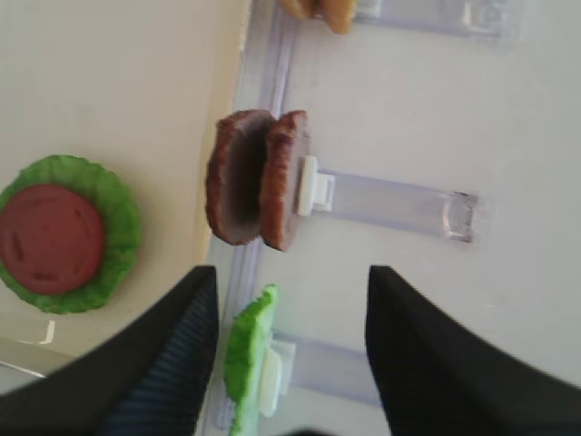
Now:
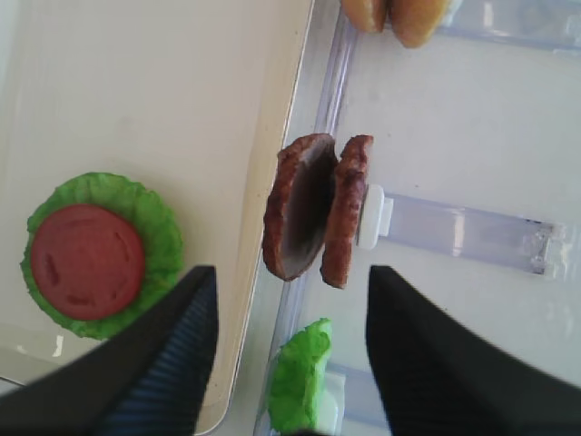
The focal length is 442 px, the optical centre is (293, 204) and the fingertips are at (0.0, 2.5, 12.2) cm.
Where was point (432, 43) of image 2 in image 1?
[361, 30]
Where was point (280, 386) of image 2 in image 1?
[235, 355]
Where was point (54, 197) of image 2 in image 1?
[19, 179]
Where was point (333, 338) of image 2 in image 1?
[278, 304]
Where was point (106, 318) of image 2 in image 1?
[69, 292]
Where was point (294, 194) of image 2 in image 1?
[232, 160]
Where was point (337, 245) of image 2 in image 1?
[270, 204]
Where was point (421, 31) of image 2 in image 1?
[343, 13]
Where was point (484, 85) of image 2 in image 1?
[408, 70]
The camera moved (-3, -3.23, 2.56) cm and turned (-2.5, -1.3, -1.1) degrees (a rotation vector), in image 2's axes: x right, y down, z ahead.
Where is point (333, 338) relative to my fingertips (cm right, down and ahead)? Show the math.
In image 1: (278, 304)
Lens distortion: small
With the camera's turn undone = (278, 304) rotated by (2.5, 1.3, 1.1) degrees = (286, 284)
Parallax in y = 284 - 338 = -54 px
Pixels from centre = 284 - 204 = 80 px
Depth = (focal length * move down - pixels from centre * move ahead) / parallax = (442 * (-3.23) - 80 * 2.56) / (-54) = (-1427.66 - 204.8) / (-54) = -1632.46 / (-54) = 30.2 cm
Right of the camera = (x - centre x) * depth / focal length = (333 - 293) * 30.2 / 442 = 2.7 cm
Down from the camera = (y - centre y) * depth / focal length = (338 - 204) * 30.2 / 442 = 9.2 cm
From the fingertips = (right, down, depth) - fingertips = (2.7, 9.2, 30.2) - (0.0, 2.5, 12.2) = (2.7, 6.7, 18.0) cm
Between the fingers? no
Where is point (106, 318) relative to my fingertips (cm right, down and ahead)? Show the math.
In image 1: (69, 292)
Lens distortion: small
With the camera's turn undone = (69, 292) rotated by (2.5, 1.3, 1.1) degrees = (82, 267)
Parallax in y = 267 - 318 = -51 px
Pixels from centre = 267 - 204 = 63 px
Depth = (focal length * move down - pixels from centre * move ahead) / parallax = (442 * (-3.23) - 63 * 2.56) / (-51) = (-1427.66 - 161.28) / (-51) = -1588.94 / (-51) = 31.2 cm
Right of the camera: about -13.0 cm
Down from the camera: about 8.0 cm
From the fingertips = (right, down, depth) - fingertips = (-13.0, 8.0, 31.2) - (0.0, 2.5, 12.2) = (-13.0, 5.5, 19.0) cm
Between the fingers? no
